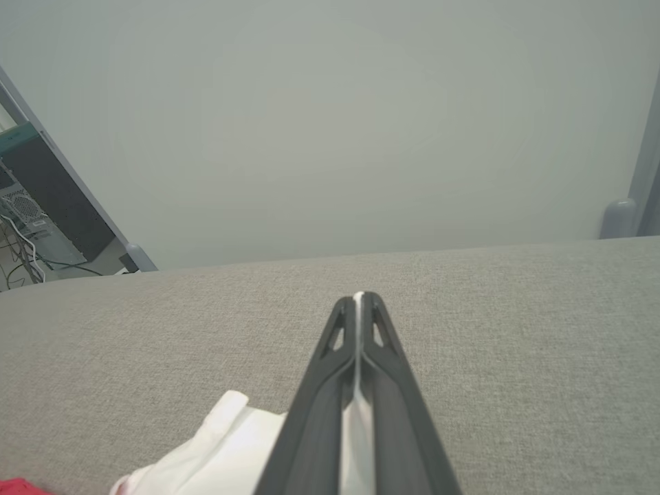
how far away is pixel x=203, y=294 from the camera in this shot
Maybe 11.8 in.
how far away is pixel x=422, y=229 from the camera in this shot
Maybe 22.7 in.
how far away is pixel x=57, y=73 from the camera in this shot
Maybe 22.8 in.
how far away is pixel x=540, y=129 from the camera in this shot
Maybe 17.4 in.
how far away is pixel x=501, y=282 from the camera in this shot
Maybe 8.4 in.
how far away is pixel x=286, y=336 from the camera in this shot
Maybe 8.8 in.
